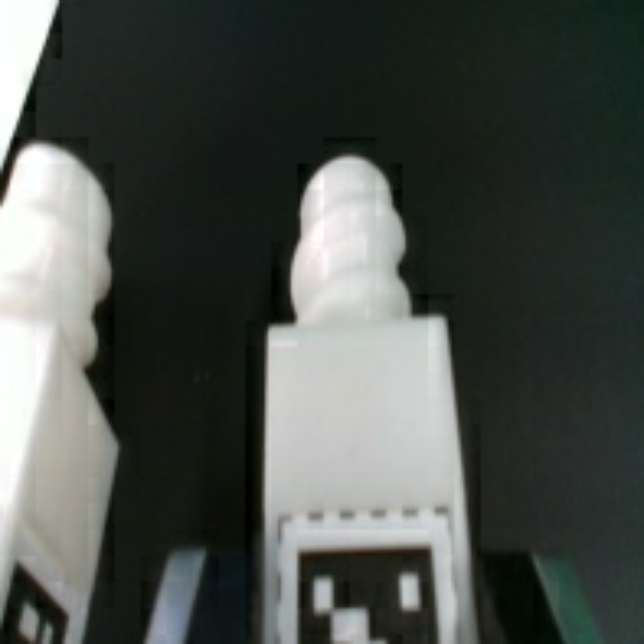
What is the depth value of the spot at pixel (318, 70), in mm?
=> 147mm
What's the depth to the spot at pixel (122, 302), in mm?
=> 124mm
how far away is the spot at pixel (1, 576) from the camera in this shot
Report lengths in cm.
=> 7.5cm
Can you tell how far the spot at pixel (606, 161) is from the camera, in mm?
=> 136mm
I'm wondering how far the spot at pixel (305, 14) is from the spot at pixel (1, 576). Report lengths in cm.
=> 11.4cm
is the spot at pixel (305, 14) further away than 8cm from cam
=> yes
